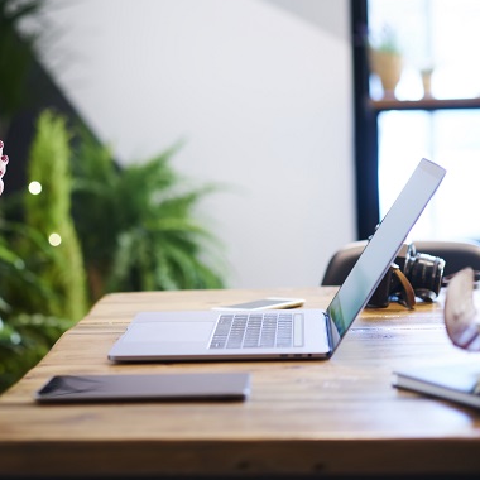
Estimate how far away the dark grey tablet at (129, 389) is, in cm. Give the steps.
Edges: (40, 389), (249, 386)
Real size across the view ≈ 27.1 cm
Size in pixels = sqrt((249 - 40)^2 + (389 - 386)^2) = 209 px
Focal length ≈ 1090 px
Distance from the camera = focal length * real size / size in pixels = 1090 * 27.1 / 209 = 141.3 cm
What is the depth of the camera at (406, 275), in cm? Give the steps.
Edges: (412, 243), (374, 307)
Real size across the view ≈ 14.0 cm
Size in pixels = sqrt((412 - 374)^2 + (307 - 243)^2) = 74 px
Distance from the camera = focal length * real size / size in pixels = 1090 * 14.0 / 74 = 206.2 cm
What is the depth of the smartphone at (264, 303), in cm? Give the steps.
Edges: (213, 307), (300, 307)
Real size across the view ≈ 16.0 cm
Size in pixels = 300 - 213 = 87 px
Distance from the camera = focal length * real size / size in pixels = 1090 * 16.0 / 87 = 200.5 cm
